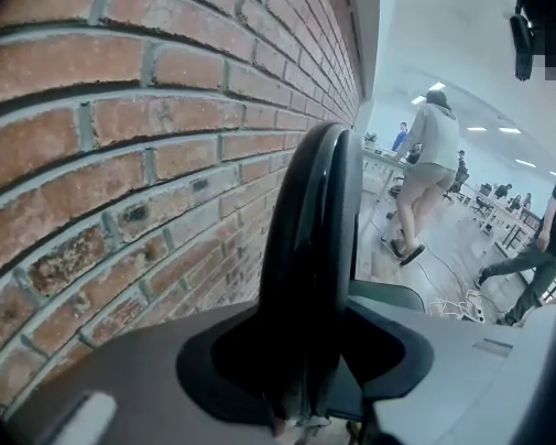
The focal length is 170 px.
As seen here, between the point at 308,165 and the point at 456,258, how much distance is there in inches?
106.12

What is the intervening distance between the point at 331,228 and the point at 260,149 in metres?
0.353

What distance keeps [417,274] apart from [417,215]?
21.69 inches

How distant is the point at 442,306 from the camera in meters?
0.863

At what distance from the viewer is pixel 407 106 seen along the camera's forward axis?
2788 mm

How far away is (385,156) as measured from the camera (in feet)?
3.815

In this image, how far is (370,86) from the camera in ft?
4.286

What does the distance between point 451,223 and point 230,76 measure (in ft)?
14.274

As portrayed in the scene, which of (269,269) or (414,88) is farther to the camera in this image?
(414,88)

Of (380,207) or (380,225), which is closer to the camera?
(380,225)

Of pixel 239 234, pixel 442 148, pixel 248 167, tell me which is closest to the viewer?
pixel 248 167

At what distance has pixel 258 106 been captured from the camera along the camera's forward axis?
30.1cm

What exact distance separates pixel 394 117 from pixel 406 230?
3.784m

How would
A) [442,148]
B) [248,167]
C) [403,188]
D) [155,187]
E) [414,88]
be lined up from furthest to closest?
[414,88] → [403,188] → [442,148] → [248,167] → [155,187]

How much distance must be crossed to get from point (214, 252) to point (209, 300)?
0.478ft

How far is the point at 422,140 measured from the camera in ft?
2.897

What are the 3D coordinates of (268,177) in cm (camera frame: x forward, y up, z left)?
(46.6, 12.6, 3.0)

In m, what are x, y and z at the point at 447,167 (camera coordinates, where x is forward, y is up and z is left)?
(0.787, 0.402, -1.199)

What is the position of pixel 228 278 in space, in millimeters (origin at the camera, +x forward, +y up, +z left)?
(469, -159, 145)

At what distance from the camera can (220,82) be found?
20.4 cm

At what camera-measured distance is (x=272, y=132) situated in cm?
38.9

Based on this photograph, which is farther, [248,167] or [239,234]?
[239,234]

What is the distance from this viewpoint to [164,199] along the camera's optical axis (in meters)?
0.217
